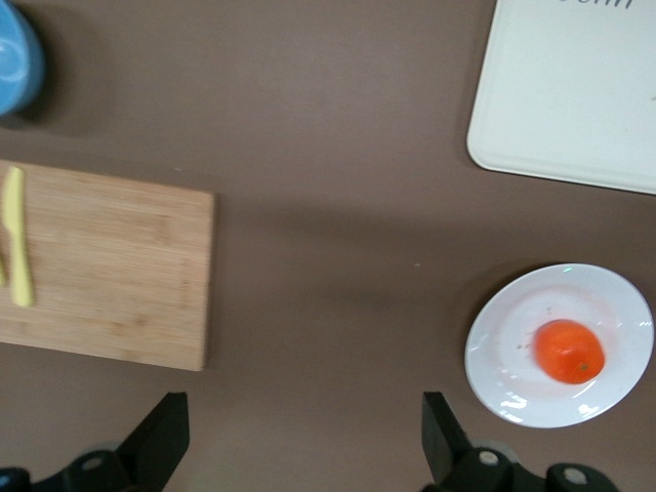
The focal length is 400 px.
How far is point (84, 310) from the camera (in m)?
0.503
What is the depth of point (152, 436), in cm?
12.0
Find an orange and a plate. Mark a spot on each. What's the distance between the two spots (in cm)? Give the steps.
Orange: at (569, 352), depth ≈ 47.4 cm
Plate: at (511, 347), depth ≈ 51.7 cm
Gap across the image ≈ 5.0 cm
Depth gap = 51.7 - 47.4 = 4.3 cm
Distance = √(gap across the image² + depth gap²) = √(5.0² + 4.3²) = 6.6 cm
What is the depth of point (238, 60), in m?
0.435
